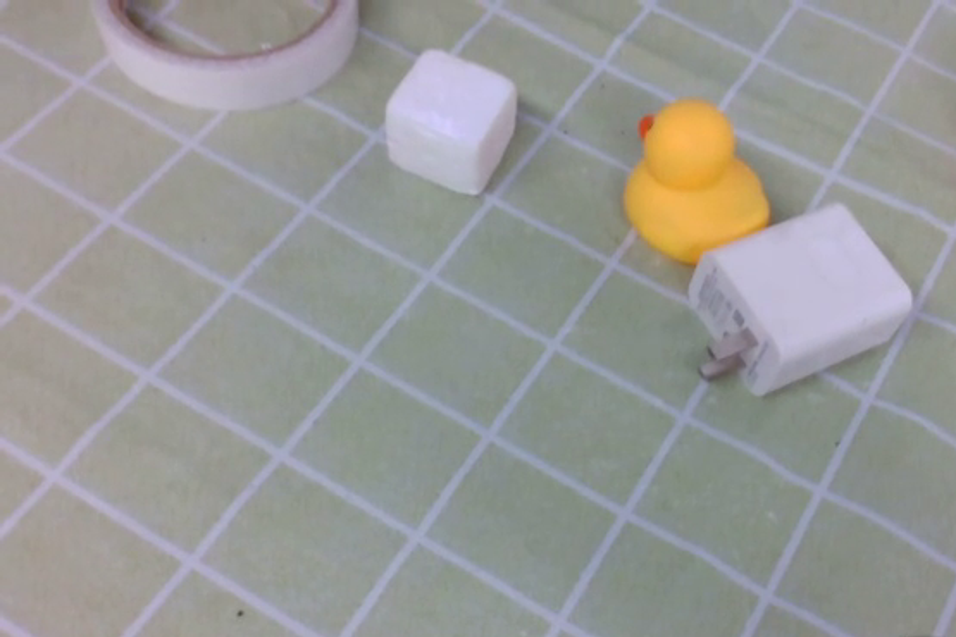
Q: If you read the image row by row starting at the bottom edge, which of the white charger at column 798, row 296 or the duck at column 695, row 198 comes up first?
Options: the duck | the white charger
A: the white charger
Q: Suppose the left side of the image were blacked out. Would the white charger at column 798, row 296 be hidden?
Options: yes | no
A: no
